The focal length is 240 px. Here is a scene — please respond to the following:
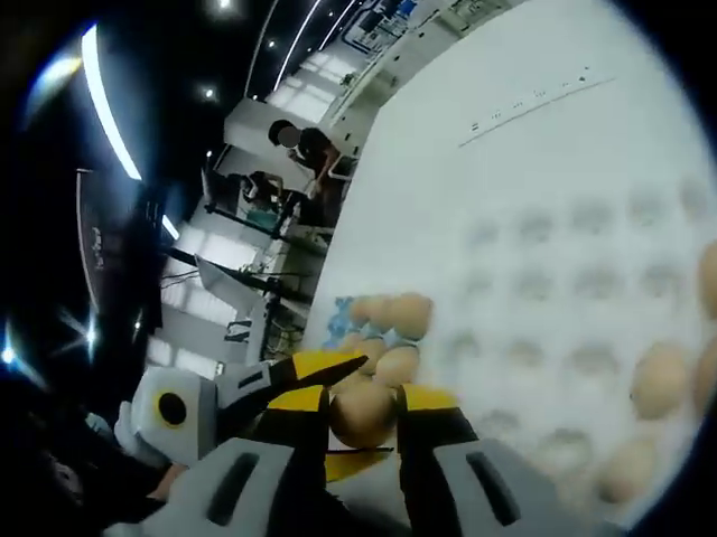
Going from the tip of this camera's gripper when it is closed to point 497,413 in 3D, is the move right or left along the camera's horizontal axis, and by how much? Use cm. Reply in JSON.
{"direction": "right", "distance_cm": 8.1}

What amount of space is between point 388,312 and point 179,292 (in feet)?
14.54

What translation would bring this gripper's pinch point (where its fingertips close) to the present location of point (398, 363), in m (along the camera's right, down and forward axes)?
(0.022, 0.026, 0.082)

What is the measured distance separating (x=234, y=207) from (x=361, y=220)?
154.5cm

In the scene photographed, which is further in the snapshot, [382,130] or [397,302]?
[382,130]

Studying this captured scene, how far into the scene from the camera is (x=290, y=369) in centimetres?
14.9

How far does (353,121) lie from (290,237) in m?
2.02

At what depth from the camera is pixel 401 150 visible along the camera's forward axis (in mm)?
489

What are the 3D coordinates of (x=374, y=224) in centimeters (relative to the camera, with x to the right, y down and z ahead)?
(2.4, -10.7, 47.4)

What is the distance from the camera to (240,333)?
6.875 feet

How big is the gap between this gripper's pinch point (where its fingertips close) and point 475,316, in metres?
0.09

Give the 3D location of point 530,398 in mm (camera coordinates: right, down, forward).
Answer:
(107, 78, 107)

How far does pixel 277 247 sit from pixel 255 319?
5.122 feet

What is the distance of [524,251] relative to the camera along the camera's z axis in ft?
0.49

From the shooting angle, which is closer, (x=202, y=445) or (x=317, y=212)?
(x=202, y=445)

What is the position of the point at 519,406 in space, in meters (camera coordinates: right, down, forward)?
(0.101, 0.085, 0.111)

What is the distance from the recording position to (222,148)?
3.59 metres

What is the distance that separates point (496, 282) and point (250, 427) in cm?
23.1

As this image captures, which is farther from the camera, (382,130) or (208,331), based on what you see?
(208,331)

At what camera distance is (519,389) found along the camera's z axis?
4.60 inches

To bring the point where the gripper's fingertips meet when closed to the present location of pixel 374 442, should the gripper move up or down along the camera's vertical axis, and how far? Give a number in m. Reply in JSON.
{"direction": "down", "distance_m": 0.025}

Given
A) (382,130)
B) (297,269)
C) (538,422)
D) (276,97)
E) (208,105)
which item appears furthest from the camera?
(276,97)

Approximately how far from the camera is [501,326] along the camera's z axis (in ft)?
0.49

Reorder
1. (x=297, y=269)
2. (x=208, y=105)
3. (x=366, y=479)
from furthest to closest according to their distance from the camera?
1. (x=208, y=105)
2. (x=297, y=269)
3. (x=366, y=479)

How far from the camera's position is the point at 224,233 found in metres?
3.75

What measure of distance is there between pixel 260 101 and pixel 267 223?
12.955 ft

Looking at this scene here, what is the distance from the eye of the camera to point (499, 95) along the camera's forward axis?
0.25 m
